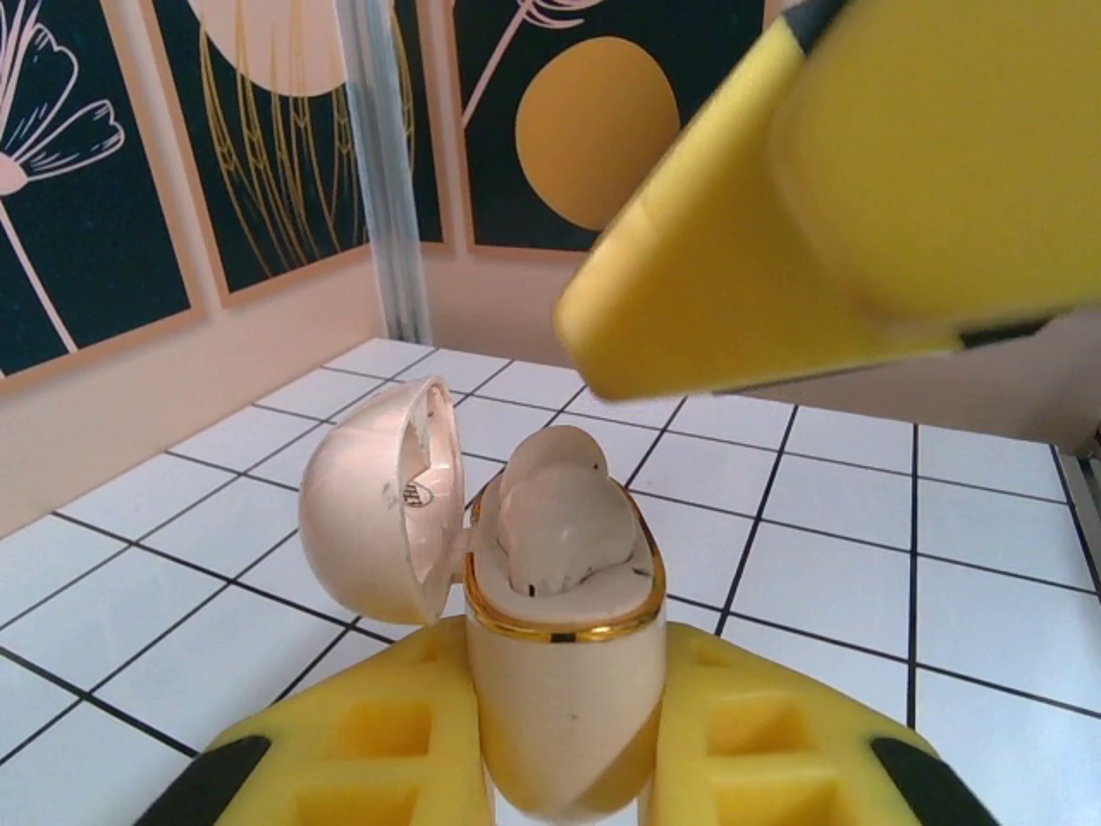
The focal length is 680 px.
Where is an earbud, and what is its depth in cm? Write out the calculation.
Position in the image: (568, 525)
Opposite edges: (500, 537), (610, 482)
Size in pixels = √((610 - 500)² + (537 - 482)²) = 123 px
Real size ≈ 1.4 cm
Distance from the camera = focal length × real size / size in pixels = 680 × 1.4 / 123 = 7.7 cm
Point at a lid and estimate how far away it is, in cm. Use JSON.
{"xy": [381, 503], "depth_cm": 6.4}
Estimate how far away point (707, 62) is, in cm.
61.1
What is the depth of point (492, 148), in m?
0.733
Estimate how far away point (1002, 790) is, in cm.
29.8
